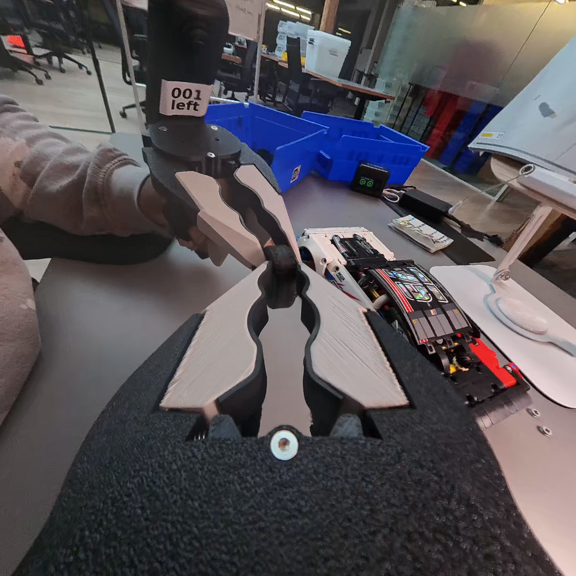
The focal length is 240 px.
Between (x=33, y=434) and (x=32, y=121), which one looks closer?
(x=33, y=434)

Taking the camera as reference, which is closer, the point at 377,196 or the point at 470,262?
the point at 470,262

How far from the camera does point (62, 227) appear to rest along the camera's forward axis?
0.883 feet

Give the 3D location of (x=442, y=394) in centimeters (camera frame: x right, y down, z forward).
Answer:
(4.2, 2.9, 6.7)

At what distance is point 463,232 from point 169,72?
59.6 cm

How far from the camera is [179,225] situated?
194mm

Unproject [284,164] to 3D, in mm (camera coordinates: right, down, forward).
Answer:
(-5, -215, 421)

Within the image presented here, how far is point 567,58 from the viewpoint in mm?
291

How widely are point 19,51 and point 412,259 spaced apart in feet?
19.991

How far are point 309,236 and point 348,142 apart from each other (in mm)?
364

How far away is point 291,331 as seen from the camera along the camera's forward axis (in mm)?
258

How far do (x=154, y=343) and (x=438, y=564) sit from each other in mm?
230

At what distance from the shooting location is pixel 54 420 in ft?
0.542

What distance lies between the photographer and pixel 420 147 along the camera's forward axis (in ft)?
2.068

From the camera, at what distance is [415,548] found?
3.9cm

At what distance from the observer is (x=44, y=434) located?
0.159m

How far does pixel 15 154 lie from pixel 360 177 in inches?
22.05

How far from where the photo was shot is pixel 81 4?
7.113 feet

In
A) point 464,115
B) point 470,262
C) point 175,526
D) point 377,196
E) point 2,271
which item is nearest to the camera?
point 175,526

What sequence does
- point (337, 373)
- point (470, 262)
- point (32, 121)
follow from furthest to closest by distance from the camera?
point (470, 262) → point (32, 121) → point (337, 373)

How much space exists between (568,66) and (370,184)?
315mm

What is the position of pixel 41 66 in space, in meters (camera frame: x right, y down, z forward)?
(-3.582, -3.232, 3.536)

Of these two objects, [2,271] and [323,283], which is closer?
[323,283]
